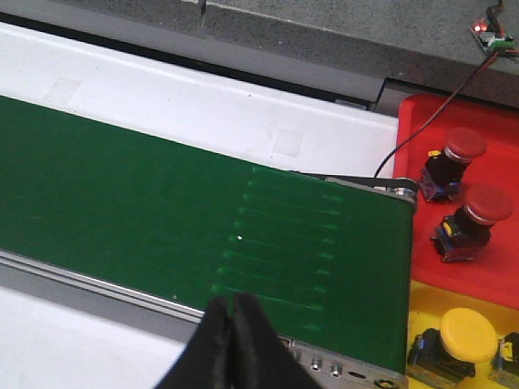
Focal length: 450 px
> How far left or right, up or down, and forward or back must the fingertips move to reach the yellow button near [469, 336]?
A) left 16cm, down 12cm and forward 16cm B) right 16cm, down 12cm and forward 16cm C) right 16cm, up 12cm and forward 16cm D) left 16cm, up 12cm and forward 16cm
B)
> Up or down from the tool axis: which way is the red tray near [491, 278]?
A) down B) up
A)
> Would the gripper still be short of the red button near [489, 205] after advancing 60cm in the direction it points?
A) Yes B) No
B)
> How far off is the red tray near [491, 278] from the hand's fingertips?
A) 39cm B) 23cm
A)
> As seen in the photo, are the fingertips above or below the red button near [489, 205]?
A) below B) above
A)
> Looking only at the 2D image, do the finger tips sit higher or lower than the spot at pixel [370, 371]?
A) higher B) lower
A)
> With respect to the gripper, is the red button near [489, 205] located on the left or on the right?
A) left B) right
B)
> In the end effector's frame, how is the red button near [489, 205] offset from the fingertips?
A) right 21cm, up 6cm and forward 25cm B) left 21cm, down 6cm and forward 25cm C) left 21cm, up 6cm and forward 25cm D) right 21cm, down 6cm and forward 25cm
D)
